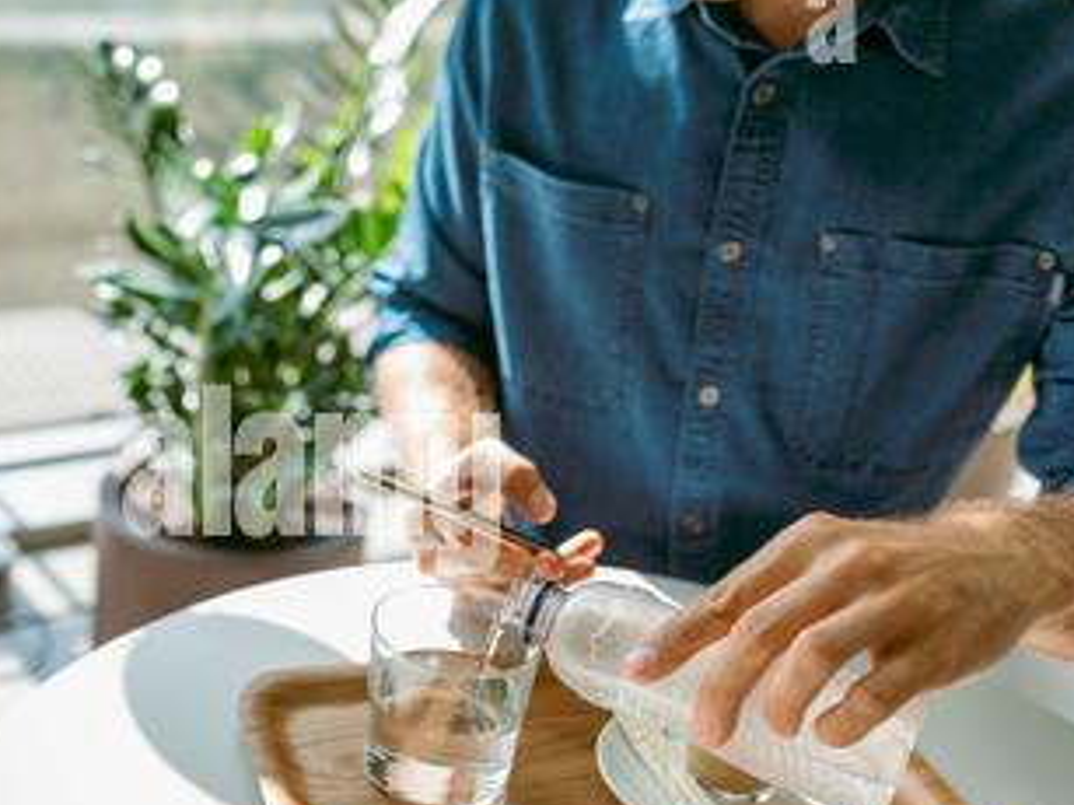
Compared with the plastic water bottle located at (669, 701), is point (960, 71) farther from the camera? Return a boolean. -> True
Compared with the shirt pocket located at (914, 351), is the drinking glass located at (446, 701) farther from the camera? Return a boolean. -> False
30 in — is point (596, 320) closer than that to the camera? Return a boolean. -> False
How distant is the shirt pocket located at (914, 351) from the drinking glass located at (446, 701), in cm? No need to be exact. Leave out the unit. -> 39
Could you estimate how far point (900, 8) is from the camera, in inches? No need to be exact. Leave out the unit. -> 47
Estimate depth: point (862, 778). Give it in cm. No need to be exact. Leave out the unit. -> 101
